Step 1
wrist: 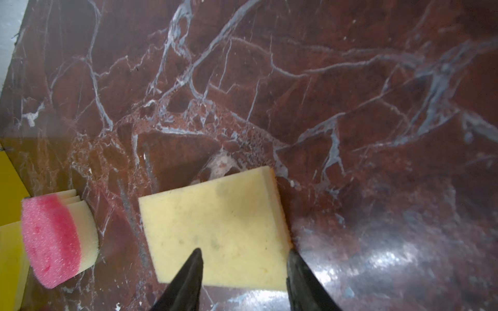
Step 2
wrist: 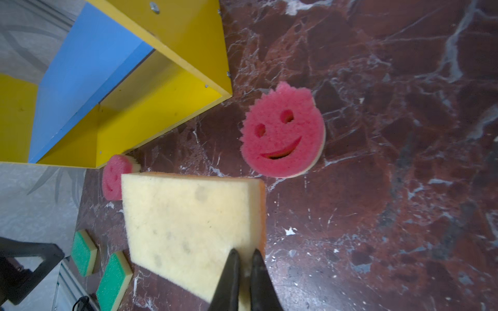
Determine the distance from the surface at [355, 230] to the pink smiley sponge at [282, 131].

12.4 centimetres

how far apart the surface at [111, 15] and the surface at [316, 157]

22.9 centimetres

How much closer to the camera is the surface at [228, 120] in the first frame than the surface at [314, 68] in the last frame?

9.7 centimetres

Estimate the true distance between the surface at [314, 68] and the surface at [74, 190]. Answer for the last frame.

82.8 centimetres

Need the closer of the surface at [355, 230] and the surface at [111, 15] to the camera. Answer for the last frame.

the surface at [111, 15]

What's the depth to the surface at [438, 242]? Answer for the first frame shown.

8.8 centimetres

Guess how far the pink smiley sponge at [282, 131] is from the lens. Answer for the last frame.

19.9 centimetres

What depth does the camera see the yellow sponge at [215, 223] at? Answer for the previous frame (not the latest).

11.8 centimetres

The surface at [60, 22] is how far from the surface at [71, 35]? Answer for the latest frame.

36.8 centimetres

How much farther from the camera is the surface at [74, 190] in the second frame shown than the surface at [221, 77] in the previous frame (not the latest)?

49.7 centimetres

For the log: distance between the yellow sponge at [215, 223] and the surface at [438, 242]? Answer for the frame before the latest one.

12.1 centimetres

